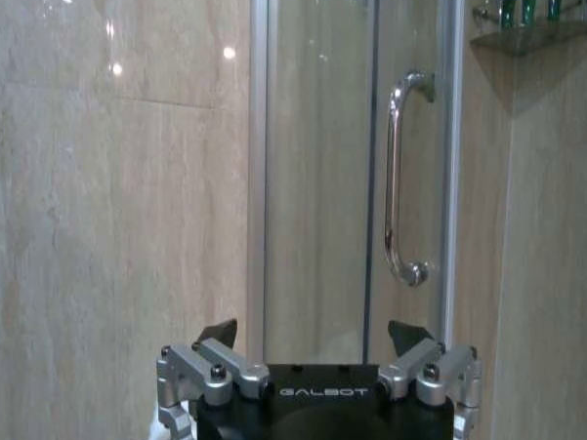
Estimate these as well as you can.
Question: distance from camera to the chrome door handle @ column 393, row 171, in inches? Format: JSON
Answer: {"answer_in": 11.7}

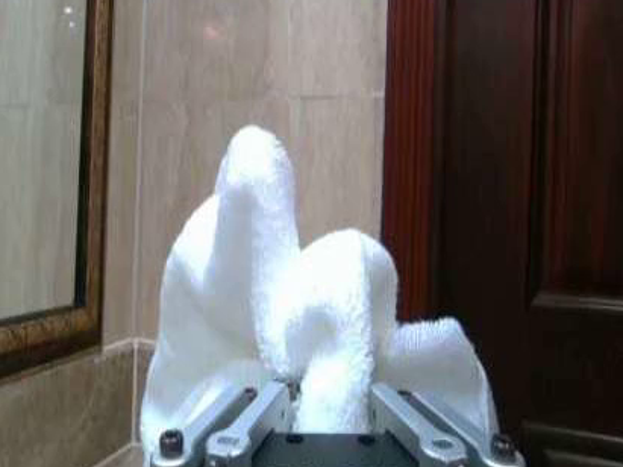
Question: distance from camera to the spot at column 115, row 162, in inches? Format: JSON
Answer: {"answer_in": 28.6}

